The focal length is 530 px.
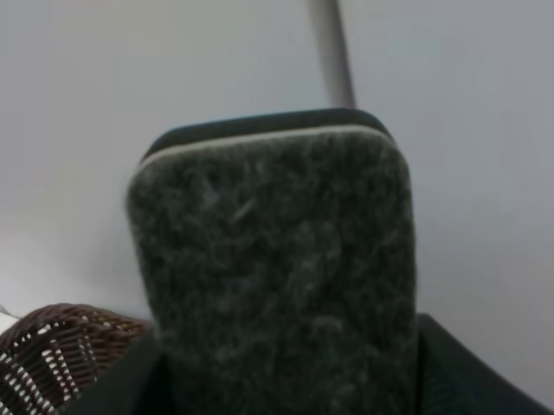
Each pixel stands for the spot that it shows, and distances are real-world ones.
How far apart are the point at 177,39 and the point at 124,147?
9.1 cm

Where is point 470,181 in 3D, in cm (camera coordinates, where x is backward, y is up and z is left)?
(-26.4, 1.3, -9.5)

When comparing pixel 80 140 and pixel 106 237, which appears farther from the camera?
pixel 106 237

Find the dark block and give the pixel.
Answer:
[278, 268]

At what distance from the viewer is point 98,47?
302 millimetres

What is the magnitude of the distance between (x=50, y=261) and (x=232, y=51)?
10.91 inches

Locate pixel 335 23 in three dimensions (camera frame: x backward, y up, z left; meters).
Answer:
(-0.245, 0.085, -0.026)

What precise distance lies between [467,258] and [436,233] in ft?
0.072

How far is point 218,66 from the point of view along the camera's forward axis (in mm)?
281

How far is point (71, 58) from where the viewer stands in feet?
1.029

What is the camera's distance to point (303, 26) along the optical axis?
252 millimetres

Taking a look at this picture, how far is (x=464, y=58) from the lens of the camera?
231 millimetres

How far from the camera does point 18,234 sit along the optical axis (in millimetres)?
445

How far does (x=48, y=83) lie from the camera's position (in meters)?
0.332

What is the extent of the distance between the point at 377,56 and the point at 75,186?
9.44 inches

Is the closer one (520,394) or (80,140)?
(520,394)

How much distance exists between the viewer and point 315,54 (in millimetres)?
258

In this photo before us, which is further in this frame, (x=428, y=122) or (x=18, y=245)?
(x=18, y=245)
